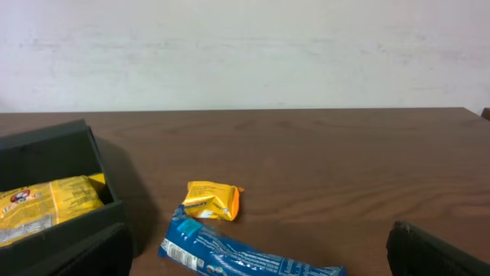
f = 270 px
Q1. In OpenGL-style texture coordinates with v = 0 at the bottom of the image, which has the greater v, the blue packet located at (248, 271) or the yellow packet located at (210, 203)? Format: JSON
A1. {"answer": "the yellow packet"}

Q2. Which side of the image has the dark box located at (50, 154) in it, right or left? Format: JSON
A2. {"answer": "left"}

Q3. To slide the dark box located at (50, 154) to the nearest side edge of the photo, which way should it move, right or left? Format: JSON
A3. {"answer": "left"}

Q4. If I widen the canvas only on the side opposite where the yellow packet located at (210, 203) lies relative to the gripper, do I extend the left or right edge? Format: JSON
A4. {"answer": "right"}

